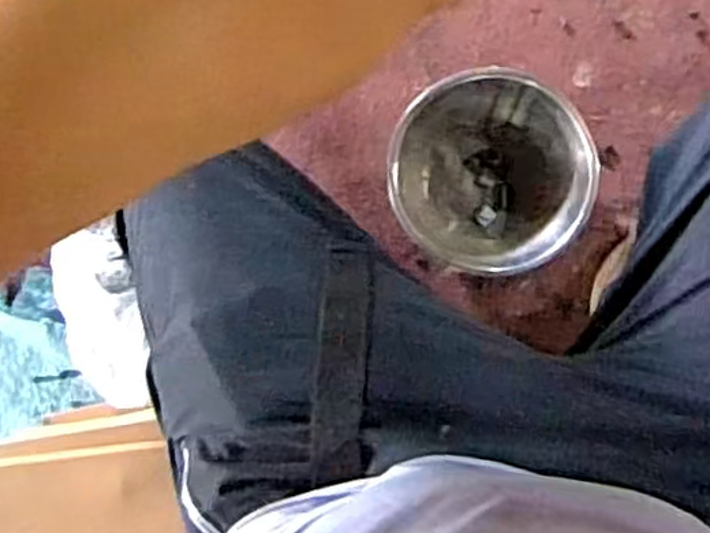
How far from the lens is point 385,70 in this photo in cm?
115.7

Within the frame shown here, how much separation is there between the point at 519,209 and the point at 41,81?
0.997 m

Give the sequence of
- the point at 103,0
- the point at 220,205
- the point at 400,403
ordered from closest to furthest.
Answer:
the point at 103,0 → the point at 400,403 → the point at 220,205

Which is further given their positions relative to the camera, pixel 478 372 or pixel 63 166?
pixel 478 372

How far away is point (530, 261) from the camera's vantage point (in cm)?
107.1

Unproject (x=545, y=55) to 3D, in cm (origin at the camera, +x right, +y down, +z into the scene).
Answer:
(24.5, -27.2, 113.9)

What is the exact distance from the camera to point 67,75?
0.179 meters

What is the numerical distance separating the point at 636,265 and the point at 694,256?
46 millimetres

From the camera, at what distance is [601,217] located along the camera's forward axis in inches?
44.18

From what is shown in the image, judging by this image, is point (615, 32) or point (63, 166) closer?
point (63, 166)

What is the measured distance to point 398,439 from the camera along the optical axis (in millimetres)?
566

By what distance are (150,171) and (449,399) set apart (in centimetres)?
40.9

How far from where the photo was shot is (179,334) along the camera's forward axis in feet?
2.039

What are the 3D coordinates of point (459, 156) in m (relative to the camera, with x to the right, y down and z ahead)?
(0.133, -0.139, 1.126)

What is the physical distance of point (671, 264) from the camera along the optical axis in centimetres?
62.2

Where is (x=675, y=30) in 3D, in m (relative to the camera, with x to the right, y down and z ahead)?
(0.414, -0.304, 1.139)

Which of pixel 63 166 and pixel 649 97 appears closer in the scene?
pixel 63 166

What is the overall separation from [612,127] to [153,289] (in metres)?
0.684

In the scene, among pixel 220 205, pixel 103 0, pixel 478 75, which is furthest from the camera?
pixel 478 75

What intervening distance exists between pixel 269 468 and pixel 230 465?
25 millimetres

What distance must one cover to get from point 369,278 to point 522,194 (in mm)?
553

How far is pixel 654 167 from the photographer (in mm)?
732

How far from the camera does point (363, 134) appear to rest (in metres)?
1.158
